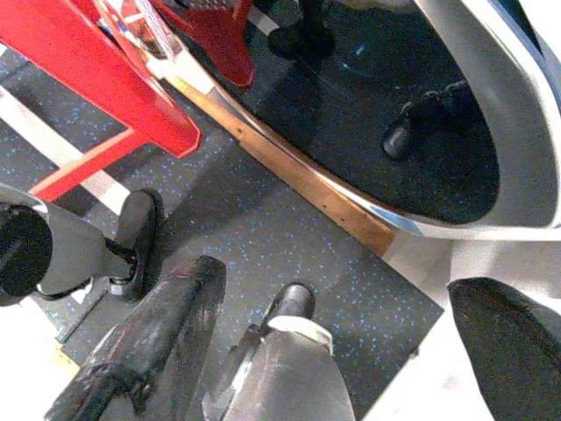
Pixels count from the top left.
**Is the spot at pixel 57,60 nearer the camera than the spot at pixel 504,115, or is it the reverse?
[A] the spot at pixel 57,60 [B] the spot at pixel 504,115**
B

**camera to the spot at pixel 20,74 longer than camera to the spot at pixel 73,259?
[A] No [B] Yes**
B

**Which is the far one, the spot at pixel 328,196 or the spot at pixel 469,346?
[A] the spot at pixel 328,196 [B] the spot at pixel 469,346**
A

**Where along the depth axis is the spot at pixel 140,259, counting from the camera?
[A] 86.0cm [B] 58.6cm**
B

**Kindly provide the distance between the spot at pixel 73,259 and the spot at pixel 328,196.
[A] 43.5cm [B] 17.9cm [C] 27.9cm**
A

